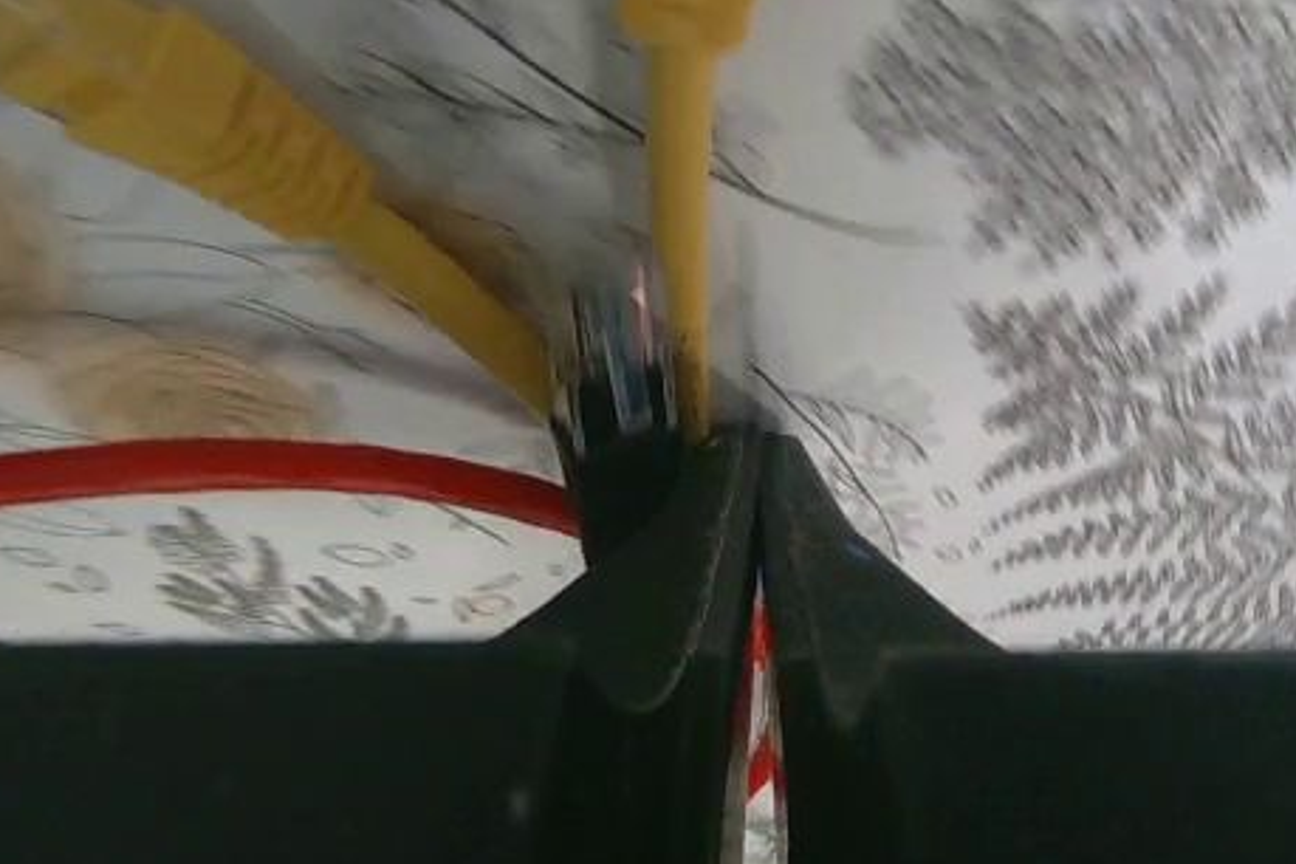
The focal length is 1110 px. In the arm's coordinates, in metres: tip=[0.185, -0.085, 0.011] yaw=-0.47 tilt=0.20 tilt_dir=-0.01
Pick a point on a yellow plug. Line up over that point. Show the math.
Yellow plug: at (145, 86)
Going straight down, the gripper lands at: (754, 449)
Offset right in the image ≈ -0.051 m
Offset up in the image ≈ 0.068 m
Image right, in the arm's axes = (cos(yaw), sin(yaw)) = (cos(-0.47), sin(-0.47)) = (0.892, -0.453)
Image up, in the arm's axes = (-sin(yaw), cos(yaw)) = (0.453, 0.892)
Move = offset right × image right + offset up × image up = -0.051 × (0.892, -0.453) + 0.068 × (0.453, 0.892) = (-0.015, 0.084) m
New position = tip + move = (0.185, -0.085) + (-0.015, 0.084) = (0.170, -0.001) m
Distance to move = √((-0.015)² + 0.084²) = 0.085 m
Lined up before the move (within 0.02 m)? 0.085 ≥ 0.02, so no
